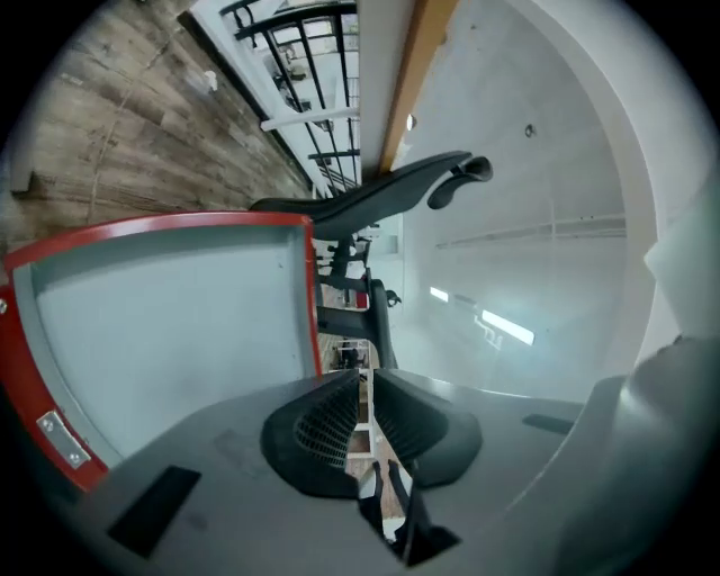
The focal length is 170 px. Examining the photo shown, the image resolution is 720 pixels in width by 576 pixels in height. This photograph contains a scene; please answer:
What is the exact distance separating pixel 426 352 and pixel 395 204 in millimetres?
4442

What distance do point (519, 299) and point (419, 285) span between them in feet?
11.81

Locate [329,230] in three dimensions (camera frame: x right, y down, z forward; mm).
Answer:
(-122, -198, 574)

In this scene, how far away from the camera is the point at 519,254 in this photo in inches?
93.21

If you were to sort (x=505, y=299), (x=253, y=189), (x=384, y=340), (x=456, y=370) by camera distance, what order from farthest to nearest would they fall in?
(x=456, y=370)
(x=505, y=299)
(x=253, y=189)
(x=384, y=340)

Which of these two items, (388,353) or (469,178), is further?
(469,178)

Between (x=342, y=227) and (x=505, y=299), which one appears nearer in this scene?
(x=342, y=227)

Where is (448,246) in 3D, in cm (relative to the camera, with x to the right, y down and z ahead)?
(262.0, -123.4, 493.7)

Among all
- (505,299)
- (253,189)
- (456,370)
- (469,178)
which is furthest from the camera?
(456,370)

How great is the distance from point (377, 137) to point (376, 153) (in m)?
0.06

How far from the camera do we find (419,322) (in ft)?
19.81

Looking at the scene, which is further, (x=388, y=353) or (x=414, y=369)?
(x=414, y=369)

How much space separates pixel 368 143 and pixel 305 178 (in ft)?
6.42

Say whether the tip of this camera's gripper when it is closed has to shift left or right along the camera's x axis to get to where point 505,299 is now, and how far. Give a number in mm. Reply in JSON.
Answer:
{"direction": "right", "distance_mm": 2728}

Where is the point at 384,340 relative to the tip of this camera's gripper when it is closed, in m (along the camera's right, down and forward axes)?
(0.031, 0.052, 0.213)

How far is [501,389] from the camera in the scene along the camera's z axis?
237.7 centimetres

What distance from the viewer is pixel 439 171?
41.8cm

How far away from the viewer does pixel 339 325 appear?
34.3 centimetres

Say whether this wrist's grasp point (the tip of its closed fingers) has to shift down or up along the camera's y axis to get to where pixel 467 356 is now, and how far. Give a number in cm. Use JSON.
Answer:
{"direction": "down", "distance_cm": 157.4}

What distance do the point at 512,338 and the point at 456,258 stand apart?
2.77m

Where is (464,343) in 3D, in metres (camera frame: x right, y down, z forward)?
(2.407, 1.380, 3.667)

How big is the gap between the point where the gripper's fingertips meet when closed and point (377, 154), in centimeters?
40.8

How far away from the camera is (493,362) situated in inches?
91.63

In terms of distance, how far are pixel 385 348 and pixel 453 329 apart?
465.2 cm

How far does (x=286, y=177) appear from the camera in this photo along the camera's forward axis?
131.6 cm

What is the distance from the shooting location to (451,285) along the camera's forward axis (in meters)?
4.83

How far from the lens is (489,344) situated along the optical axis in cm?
244.7
